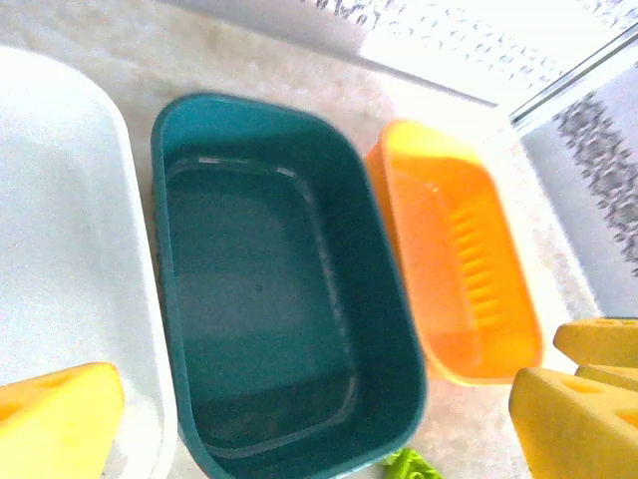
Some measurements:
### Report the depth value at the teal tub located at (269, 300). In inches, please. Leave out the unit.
11.7

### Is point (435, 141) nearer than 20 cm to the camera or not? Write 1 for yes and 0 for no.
0

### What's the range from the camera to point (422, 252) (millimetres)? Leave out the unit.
410

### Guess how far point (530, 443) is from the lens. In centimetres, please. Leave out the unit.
8.7

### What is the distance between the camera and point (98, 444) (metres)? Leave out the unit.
0.086

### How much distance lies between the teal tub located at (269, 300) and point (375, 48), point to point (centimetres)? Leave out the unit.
39.0

